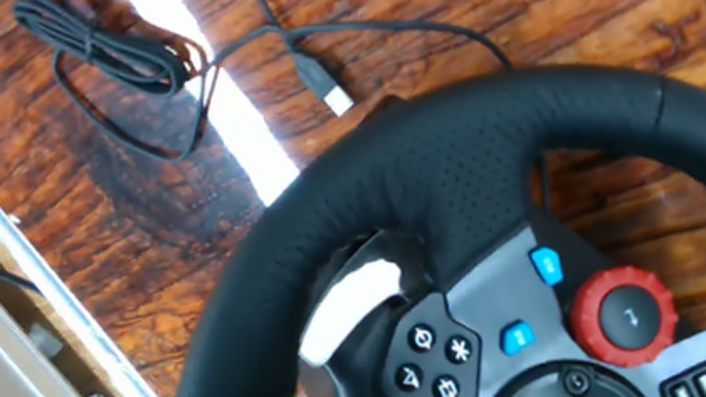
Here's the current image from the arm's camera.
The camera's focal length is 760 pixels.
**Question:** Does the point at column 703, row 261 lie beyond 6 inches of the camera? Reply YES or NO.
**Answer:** YES.

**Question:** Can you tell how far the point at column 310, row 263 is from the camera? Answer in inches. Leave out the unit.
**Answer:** 9.7

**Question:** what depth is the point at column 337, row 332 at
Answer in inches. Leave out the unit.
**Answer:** 11.0

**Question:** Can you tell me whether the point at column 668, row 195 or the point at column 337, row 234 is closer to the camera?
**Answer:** point at column 337, row 234

